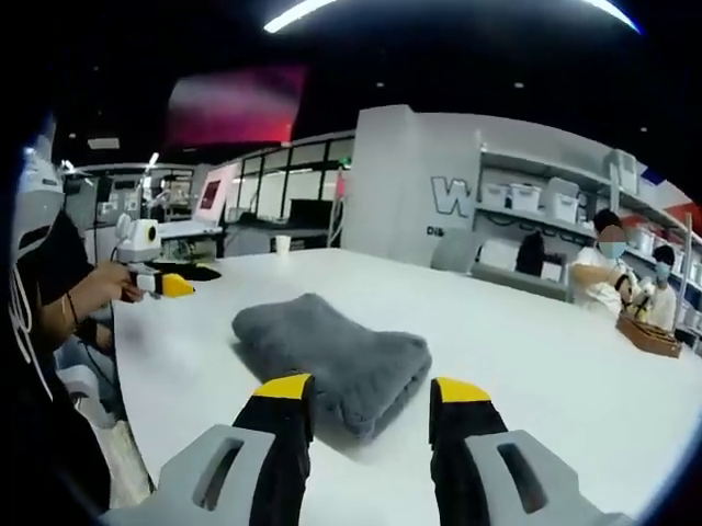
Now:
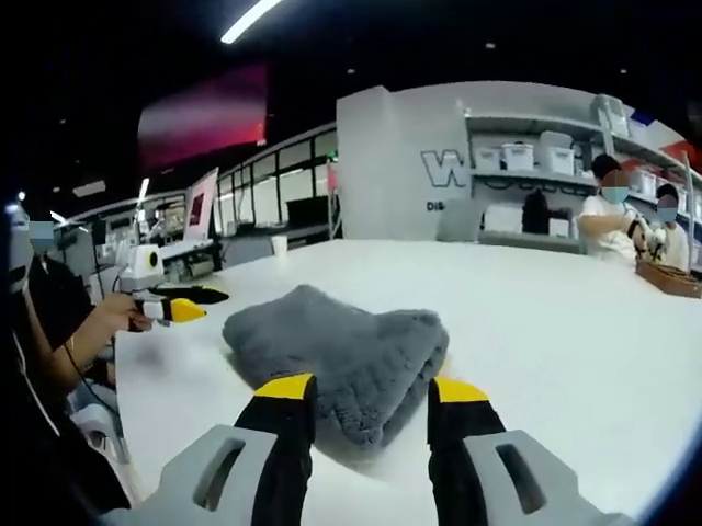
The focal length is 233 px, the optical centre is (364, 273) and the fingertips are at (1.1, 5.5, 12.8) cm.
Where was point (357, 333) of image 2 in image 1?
[359, 345]
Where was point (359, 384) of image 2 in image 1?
[361, 387]
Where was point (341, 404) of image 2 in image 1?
[347, 401]
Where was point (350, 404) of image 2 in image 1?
[353, 402]
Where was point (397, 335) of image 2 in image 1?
[393, 352]
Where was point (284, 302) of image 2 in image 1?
[292, 306]
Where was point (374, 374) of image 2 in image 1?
[374, 380]
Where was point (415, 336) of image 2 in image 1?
[406, 356]
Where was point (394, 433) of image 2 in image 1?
[383, 427]
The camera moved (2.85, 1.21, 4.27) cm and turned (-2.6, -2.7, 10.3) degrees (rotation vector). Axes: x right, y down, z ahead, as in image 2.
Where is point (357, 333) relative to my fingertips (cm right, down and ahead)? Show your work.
Same point in image 1: (359, 345)
Lens distortion: small
With the camera's turn undone = (359, 345) rotated by (2.6, 2.7, -10.3) degrees = (382, 332)
Disparity in x = 382 − 357 = 25 px
Pixels from centre = 382 − 364 = 18 px
Depth = (focal length × move right − pixels from centre × move ahead) / disparity = (233 × 2.85 − 18 × 4.27) / 25 = (664.05 − 76.86) / 25 = 587.19 / 25 = 23.5 cm
Right of the camera ≈ -0.8 cm
Down from the camera ≈ 6.2 cm
From the fingertips = (right, down, depth) − fingertips = (-0.8, 6.2, 23.5) − (1.1, 5.5, 12.8) = (-1.9, 0.7, 10.7) cm
Between the fingers? no
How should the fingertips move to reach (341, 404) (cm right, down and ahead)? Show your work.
Same point in image 1: (347, 401)
Lens distortion: too large to triangulate
Estimated depth ≈ 13.9 cm
Right of the camera ≈ -1.6 cm
Down from the camera ≈ 8.9 cm
From the fingertips = (right, down, depth) − fingertips = (-1.6, 8.9, 13.9) − (1.1, 5.5, 12.8) = (-2.7, 3.4, 1.1) cm
Between the fingers? no
